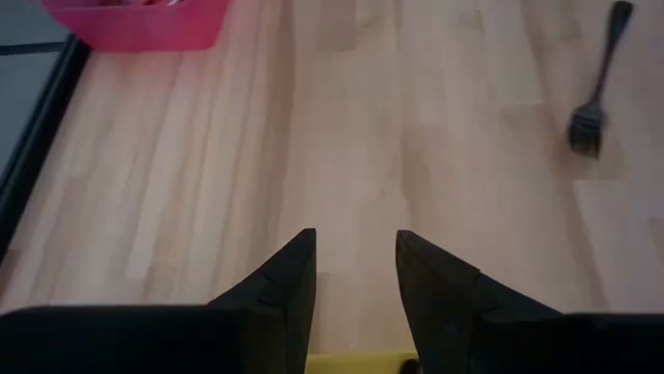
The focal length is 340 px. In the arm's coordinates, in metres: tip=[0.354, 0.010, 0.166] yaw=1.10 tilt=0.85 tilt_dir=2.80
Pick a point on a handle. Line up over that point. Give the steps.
Handle: at (620, 20)
Where the gripper would land: (379, 319)
Error right in the picture: about 0.264 m
Error up in the picture: about 0.279 m
Picture right, in the arm's axes = (cos(yaw), sin(yaw)) = (cos(1.10), sin(1.10)) = (0.454, 0.891)
Picture up, in the arm's axes = (-sin(yaw), cos(yaw)) = (-0.891, 0.454)
Move = error right * picture right + error up * picture up = 0.264 * (0.454, 0.891) + 0.279 * (-0.891, 0.454) = (-0.129, 0.362) m
Goal = tip + move = (0.354, 0.010) + (-0.129, 0.362) = (0.225, 0.372) m
Distance to move = sqrt((-0.129)^2 + 0.362^2) = 0.384 m
Lined up to begin with (within 0.02 m)? 0.384 >= 0.02, so no
